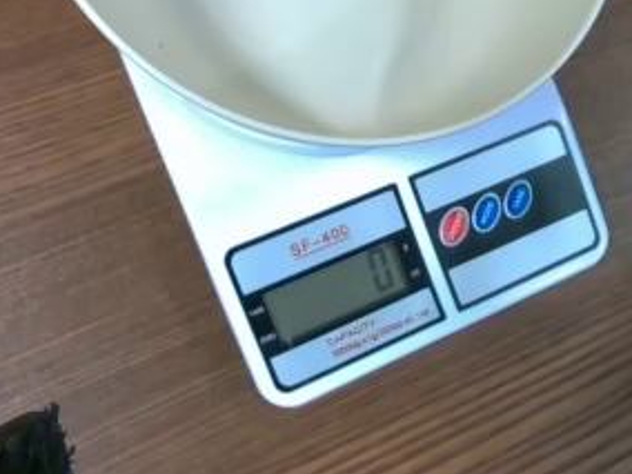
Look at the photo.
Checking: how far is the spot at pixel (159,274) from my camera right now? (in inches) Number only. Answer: 11.0
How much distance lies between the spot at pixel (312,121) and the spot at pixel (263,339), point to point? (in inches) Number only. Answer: 3.1
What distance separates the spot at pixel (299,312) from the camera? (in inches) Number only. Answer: 10.4
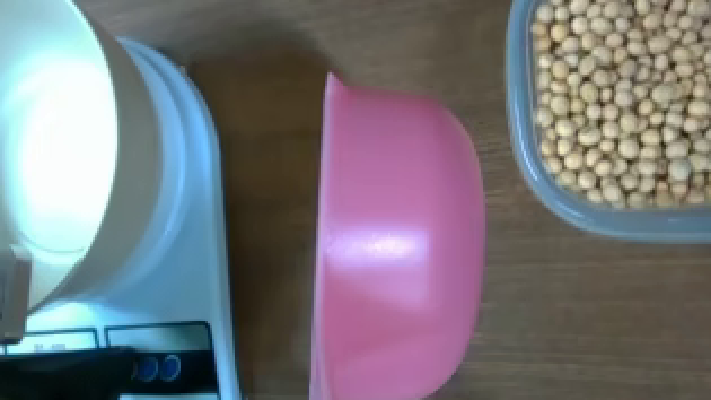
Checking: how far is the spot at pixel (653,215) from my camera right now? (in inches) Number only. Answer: 10.1
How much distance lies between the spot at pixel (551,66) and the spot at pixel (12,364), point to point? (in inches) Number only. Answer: 10.4
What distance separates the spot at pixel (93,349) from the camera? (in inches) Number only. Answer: 14.7
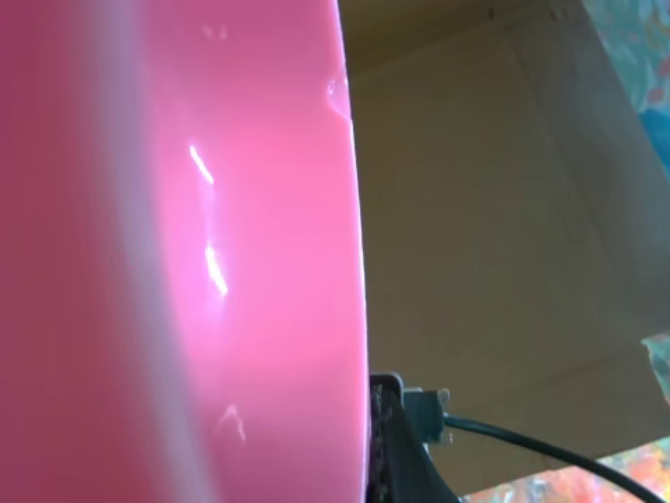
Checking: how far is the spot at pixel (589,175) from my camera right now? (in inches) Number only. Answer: 28.1
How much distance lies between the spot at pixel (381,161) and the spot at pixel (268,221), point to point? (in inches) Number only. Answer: 29.8
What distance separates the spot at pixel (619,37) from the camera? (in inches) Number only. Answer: 83.6
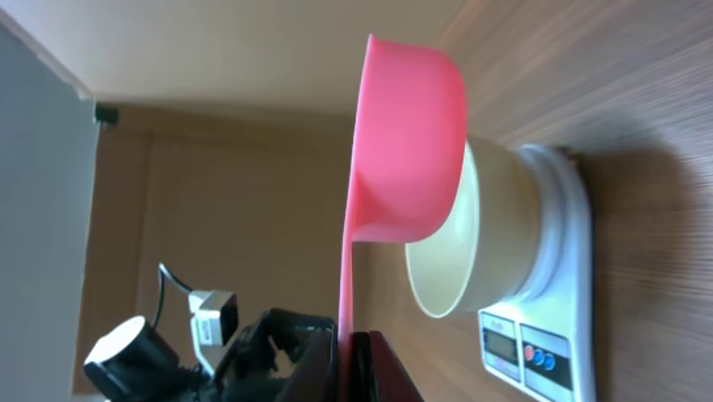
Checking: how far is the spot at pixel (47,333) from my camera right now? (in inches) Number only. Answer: 92.0
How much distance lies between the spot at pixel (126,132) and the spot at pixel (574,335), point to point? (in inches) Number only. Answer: 45.3
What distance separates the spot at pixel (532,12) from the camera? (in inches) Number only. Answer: 17.3
